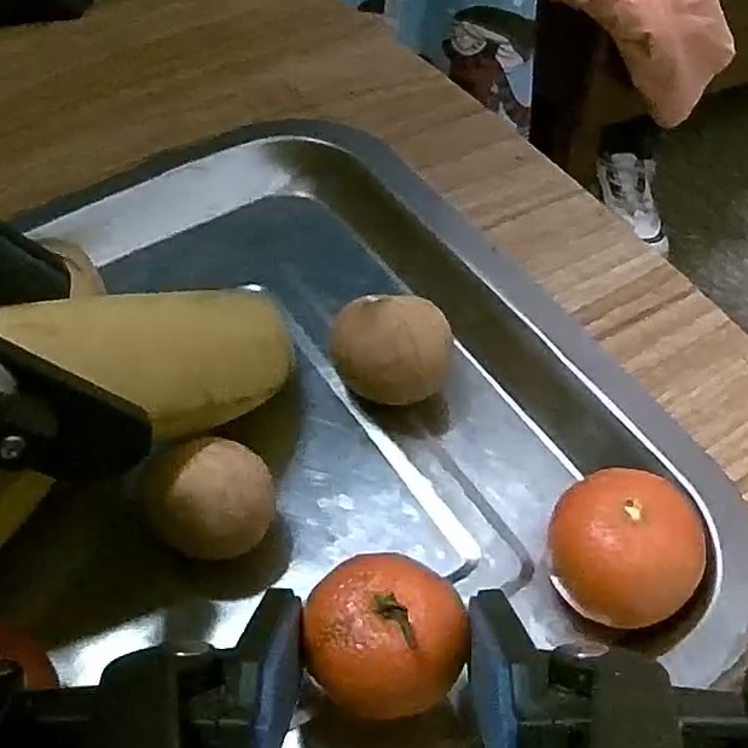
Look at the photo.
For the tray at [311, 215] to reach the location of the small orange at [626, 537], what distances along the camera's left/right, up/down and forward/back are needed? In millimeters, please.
68 mm to the right / 79 mm down / 91 mm back
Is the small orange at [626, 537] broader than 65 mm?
no
